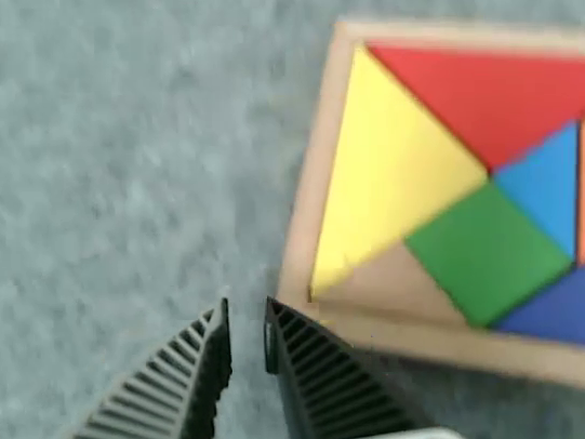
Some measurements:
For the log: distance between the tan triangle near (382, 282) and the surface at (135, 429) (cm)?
About 8.1 cm.

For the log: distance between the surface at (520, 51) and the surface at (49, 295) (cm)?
About 17.2 cm.

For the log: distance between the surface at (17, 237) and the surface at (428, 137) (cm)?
About 14.2 cm.

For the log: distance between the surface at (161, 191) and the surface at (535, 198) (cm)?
About 11.8 cm.

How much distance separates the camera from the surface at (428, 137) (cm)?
About 14.9 cm.

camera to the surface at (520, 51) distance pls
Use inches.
About 6.2 in.

